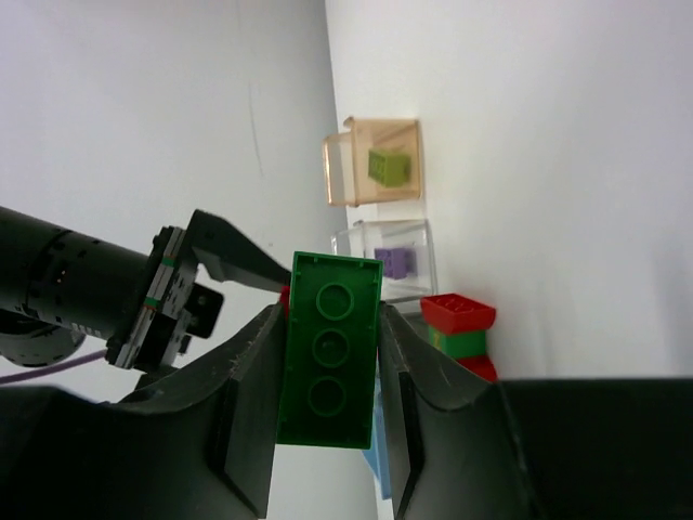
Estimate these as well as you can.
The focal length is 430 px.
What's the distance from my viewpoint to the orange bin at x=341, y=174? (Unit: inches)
20.8 inches

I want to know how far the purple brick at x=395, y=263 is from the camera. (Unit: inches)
16.8 inches

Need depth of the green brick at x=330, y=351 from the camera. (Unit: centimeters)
14.6 centimeters

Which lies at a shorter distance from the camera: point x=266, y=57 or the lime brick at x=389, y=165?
The lime brick at x=389, y=165

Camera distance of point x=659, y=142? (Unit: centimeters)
15.9 centimeters

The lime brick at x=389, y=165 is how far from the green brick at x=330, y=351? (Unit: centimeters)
27.2 centimeters

